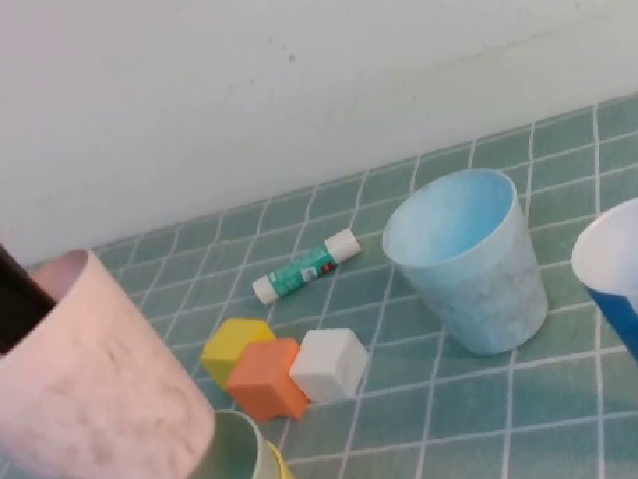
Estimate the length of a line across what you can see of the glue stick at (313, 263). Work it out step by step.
Real size: about 8.7 cm
Edge pixels: (257, 297), (356, 239)
Size in the image = sqrt((356 - 257)^2 + (297 - 239)^2) = 115 px
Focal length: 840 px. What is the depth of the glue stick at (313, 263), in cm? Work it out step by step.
Distance from the camera = focal length * real size / size in the image = 840 * 8.7 / 115 = 63.5 cm
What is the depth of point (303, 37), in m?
0.65
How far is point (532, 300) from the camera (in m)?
0.48
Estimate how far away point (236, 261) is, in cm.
71.1
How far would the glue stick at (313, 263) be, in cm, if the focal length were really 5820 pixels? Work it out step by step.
Distance from the camera = focal length * real size / size in the image = 5820 * 8.7 / 115 = 440.3 cm
